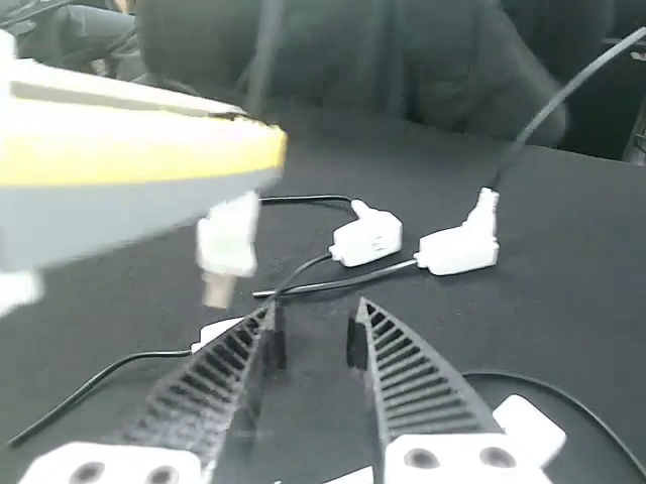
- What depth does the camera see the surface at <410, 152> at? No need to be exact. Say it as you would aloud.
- Forty-four centimetres.
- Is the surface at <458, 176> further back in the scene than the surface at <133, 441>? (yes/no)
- Yes.
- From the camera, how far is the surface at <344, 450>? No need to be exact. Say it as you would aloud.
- Twenty-five centimetres.
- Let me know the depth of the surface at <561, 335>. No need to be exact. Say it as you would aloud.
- Twenty-eight centimetres.
